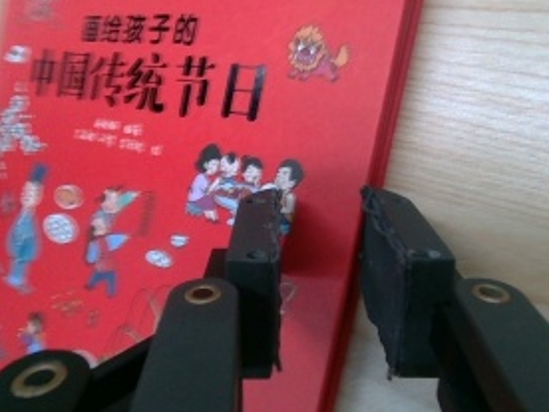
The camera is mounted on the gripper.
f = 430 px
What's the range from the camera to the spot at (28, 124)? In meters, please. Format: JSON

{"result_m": 0.178}

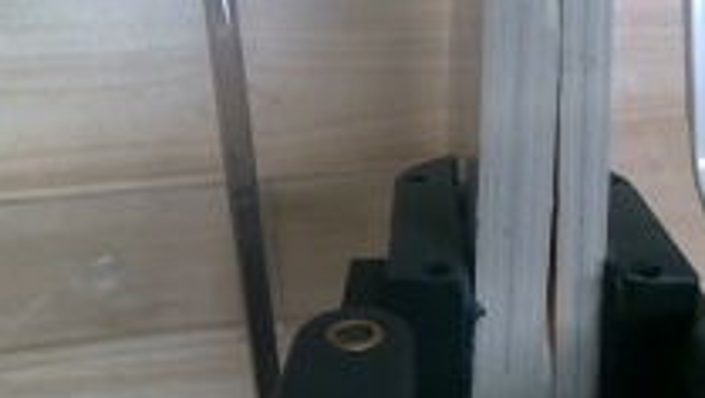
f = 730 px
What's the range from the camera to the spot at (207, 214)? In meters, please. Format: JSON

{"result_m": 0.208}

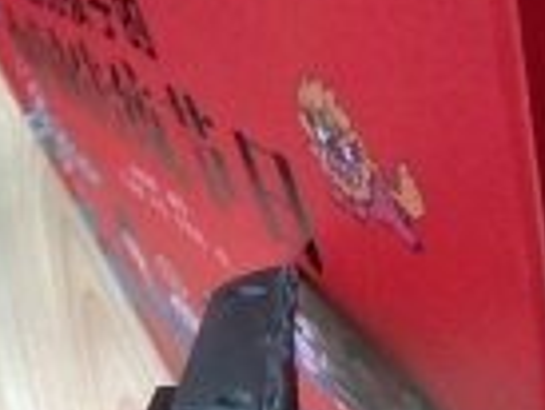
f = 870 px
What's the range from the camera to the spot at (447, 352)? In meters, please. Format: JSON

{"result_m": 0.083}

